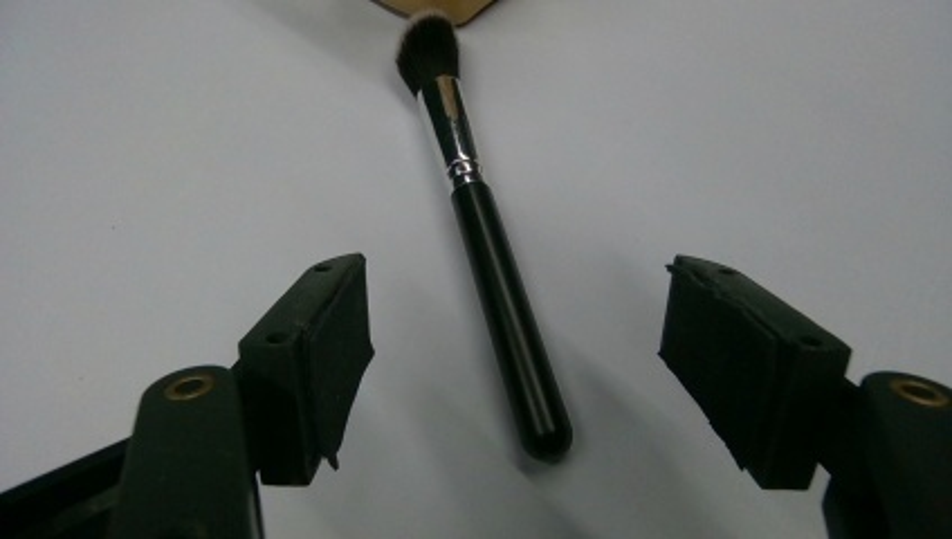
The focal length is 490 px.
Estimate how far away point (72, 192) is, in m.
0.156
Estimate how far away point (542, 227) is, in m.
0.144
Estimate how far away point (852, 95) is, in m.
0.167
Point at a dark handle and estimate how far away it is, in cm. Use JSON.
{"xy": [544, 425], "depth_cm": 10.6}
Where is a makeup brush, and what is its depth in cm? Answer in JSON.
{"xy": [427, 57], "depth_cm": 16.0}
